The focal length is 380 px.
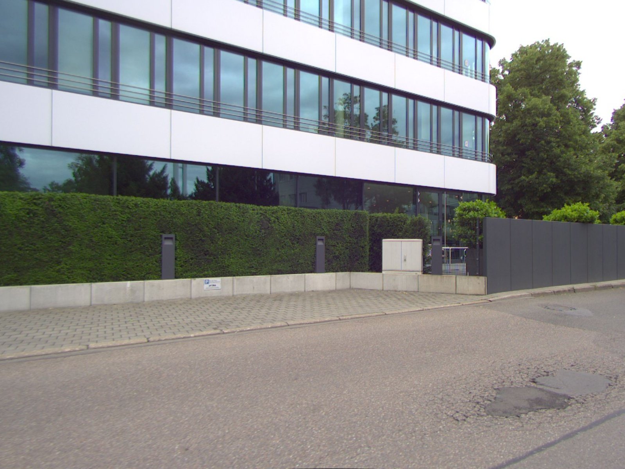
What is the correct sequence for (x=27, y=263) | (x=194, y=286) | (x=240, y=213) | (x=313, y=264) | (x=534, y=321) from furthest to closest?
1. (x=313, y=264)
2. (x=240, y=213)
3. (x=194, y=286)
4. (x=27, y=263)
5. (x=534, y=321)

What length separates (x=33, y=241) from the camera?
7879 millimetres

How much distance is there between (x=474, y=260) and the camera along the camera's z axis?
10175 mm

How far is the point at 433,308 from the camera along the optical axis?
7848 mm

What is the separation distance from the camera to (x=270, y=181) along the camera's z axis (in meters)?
32.1

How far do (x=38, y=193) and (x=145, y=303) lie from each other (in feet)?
9.72

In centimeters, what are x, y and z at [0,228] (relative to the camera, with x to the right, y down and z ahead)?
(-589, -11, 764)

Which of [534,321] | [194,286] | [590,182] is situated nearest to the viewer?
[534,321]

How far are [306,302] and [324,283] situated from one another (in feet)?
8.87

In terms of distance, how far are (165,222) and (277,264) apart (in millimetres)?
2965

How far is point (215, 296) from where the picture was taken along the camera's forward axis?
916 centimetres

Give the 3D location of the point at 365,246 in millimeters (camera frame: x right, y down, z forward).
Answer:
(1591, 327, 11334)

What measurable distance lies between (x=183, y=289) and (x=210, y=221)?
1.67 m

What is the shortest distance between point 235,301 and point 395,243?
15.7 feet

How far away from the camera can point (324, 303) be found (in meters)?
8.25

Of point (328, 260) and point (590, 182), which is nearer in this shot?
point (328, 260)

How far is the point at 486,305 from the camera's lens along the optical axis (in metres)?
8.08

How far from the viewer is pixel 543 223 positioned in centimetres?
1100

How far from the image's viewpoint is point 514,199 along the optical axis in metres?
27.9

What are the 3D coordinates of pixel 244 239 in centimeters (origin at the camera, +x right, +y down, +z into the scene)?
(-170, 12, 984)

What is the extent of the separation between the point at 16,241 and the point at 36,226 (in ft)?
1.38

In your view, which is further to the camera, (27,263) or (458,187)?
(458,187)

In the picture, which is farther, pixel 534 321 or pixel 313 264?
pixel 313 264
